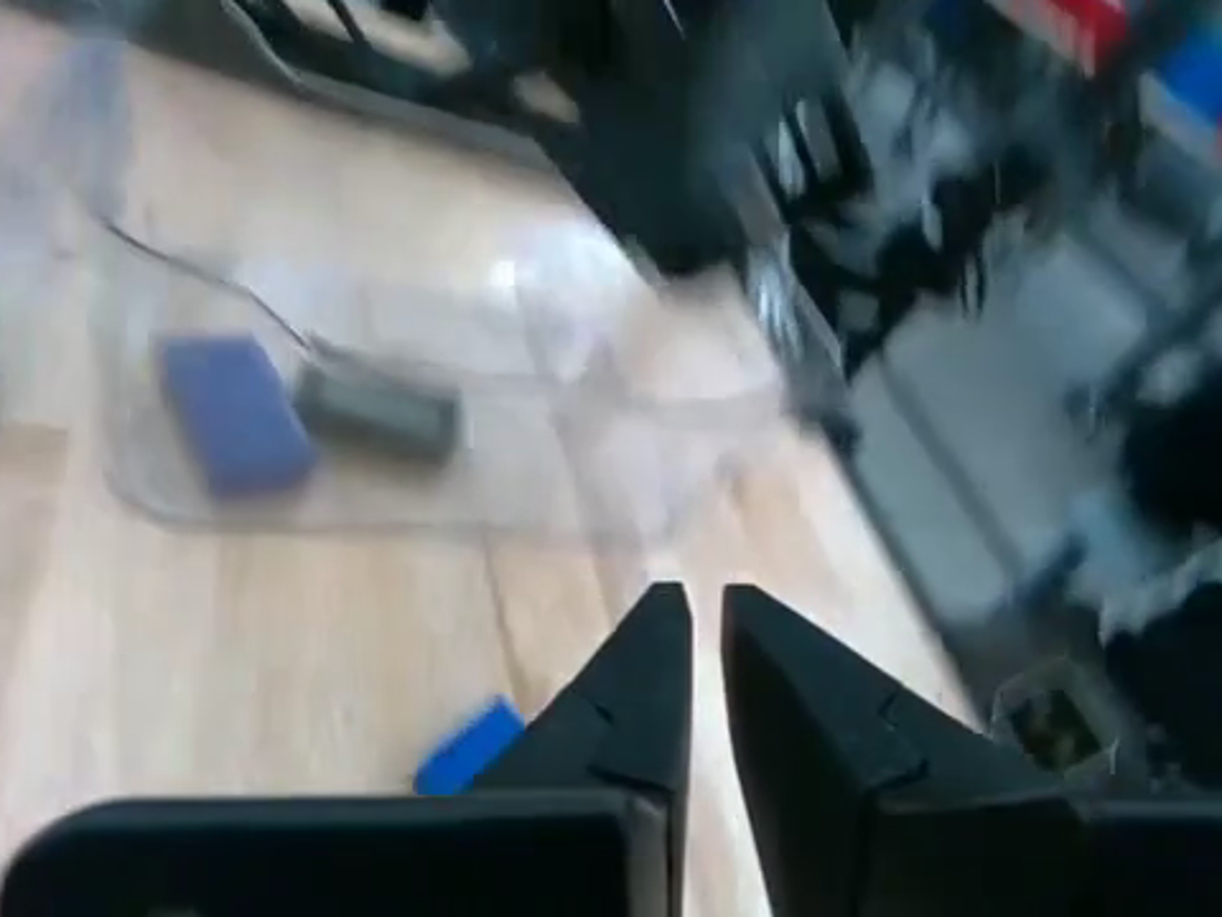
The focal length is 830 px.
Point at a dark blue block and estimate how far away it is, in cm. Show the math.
Position in the image: (250, 447)
Edges: (183, 436), (284, 388)
Size in the image = √((284 - 183)² + (436 - 388)²) = 112 px
True size ≈ 4.1 cm
Depth = focal length × true size / size in the image = 830 × 4.1 / 112 = 30.4 cm
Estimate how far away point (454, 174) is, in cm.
50.3
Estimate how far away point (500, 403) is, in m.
0.376
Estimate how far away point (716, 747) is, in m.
0.305
